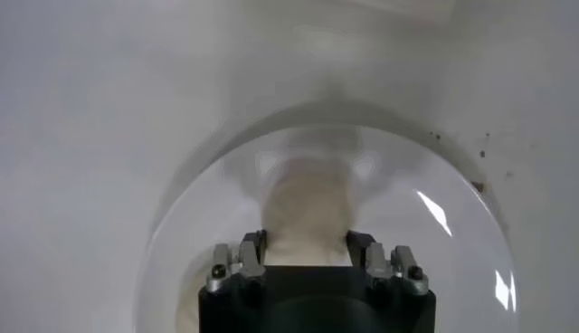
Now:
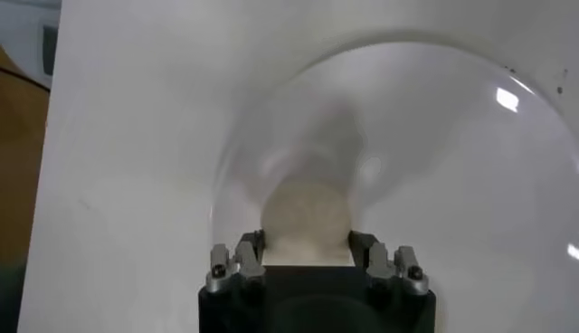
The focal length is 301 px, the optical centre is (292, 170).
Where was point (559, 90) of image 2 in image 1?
[482, 153]
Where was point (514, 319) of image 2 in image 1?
out of view
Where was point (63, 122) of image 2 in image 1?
out of view
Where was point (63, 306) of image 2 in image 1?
out of view
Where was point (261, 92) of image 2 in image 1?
[187, 168]
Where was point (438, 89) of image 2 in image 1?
[362, 163]
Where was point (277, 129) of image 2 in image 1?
[200, 213]
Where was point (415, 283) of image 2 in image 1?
on the gripper
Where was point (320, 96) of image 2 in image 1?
[243, 177]
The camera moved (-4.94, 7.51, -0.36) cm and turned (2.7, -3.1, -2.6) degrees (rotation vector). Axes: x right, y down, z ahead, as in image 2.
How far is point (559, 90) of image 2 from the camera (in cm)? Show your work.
Same point in image 1: (482, 153)
Lens distortion: small
Without the rotation = (482, 153) rotated by (-2.7, 3.1, 2.6) degrees = (506, 176)
Disparity in y = 176 - 90 = 86 px
Pixels from centre = 176 - 170 = 6 px
Depth = (focal length · move down - pixels from centre · move ahead) / disparity = (301 · 7.51 - 6 · (-0.36)) / 86 = (2260.51 - (-2.16)) / 86 = 2262.67 / 86 = 26.3 cm
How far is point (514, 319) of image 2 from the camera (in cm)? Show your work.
Same point in image 1: out of view, so can't triangulate
Depth by eye ≈ 25.7 cm
